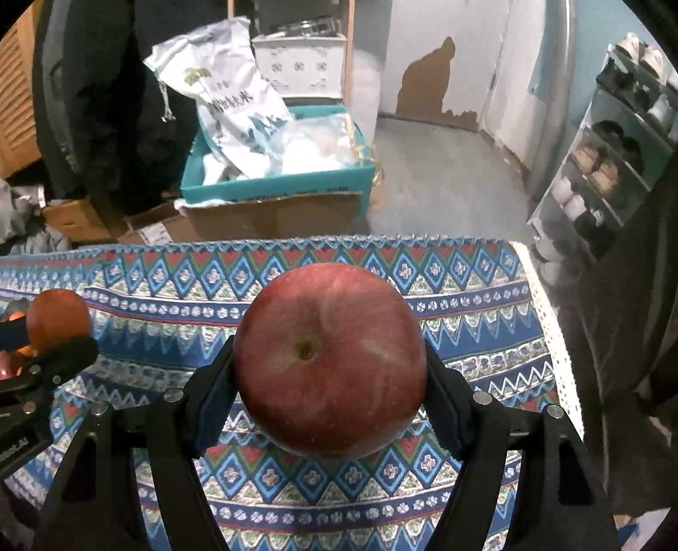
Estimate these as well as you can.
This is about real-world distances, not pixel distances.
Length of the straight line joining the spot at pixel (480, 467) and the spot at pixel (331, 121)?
around 472 millimeters
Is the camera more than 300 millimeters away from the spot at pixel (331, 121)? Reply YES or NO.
YES
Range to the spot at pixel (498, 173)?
around 1192 millimeters
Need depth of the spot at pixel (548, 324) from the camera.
around 261 millimeters
